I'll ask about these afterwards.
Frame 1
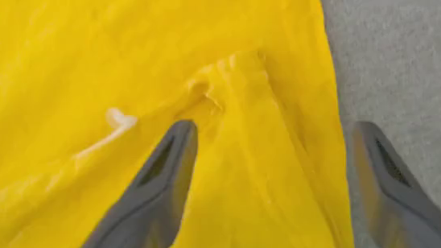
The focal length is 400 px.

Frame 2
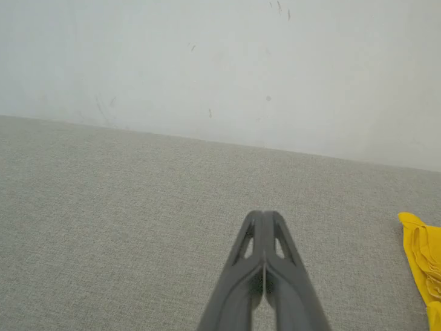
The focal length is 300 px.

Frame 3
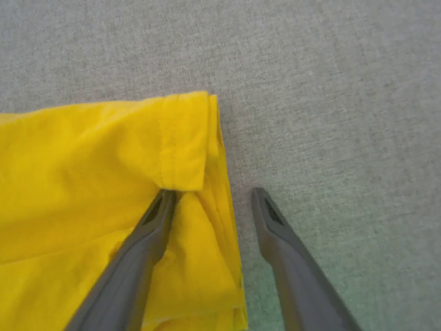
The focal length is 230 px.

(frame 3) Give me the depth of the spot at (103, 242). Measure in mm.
90mm.

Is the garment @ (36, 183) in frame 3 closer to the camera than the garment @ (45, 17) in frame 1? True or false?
True.

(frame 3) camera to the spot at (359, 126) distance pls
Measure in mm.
100mm.

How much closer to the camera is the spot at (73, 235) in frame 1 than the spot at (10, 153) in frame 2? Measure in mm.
304mm.

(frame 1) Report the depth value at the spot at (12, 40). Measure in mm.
198mm.

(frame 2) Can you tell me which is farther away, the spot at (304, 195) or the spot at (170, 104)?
The spot at (170, 104).

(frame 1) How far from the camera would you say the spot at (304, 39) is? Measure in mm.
154mm.

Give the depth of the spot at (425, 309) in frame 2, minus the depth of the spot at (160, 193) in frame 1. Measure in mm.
144mm.

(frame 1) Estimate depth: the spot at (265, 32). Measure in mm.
159mm.

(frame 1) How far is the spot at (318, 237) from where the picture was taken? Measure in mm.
136mm.

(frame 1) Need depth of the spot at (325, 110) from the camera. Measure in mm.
148mm.

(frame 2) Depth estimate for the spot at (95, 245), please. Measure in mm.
303mm.

